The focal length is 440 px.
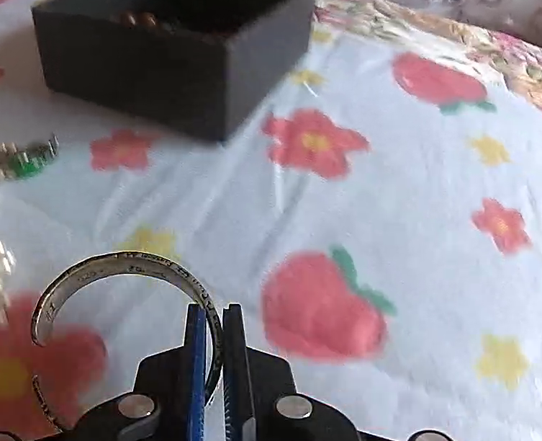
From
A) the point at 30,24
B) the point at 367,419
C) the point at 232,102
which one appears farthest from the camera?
the point at 30,24

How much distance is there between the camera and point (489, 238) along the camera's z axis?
19.8cm

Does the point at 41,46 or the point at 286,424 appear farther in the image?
the point at 41,46

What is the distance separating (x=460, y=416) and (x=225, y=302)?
9.7 cm

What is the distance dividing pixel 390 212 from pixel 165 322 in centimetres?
11.3

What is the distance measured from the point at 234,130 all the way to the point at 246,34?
0.050 metres

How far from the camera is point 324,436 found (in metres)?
0.073

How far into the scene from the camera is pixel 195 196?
0.636 feet

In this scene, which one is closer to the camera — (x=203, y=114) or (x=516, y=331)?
(x=516, y=331)

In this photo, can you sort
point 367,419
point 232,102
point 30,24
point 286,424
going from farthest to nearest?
point 30,24, point 232,102, point 367,419, point 286,424

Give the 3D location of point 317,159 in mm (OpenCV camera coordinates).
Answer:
(24, -30, 221)

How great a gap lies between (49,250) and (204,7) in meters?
0.212

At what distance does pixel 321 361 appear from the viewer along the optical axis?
148 millimetres

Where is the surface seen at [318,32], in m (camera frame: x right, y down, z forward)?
(0.040, -0.147, 0.328)

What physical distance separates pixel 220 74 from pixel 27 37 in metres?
0.217

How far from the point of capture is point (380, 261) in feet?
0.594

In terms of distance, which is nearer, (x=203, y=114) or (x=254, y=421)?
(x=254, y=421)

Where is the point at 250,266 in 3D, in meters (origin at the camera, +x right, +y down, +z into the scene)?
(-0.008, 0.018, 0.172)

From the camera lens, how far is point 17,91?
23.9 centimetres

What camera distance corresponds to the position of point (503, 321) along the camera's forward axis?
0.547 feet

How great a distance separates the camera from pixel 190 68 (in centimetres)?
19.0

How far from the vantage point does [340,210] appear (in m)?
0.199

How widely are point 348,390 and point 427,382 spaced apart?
0.099 feet
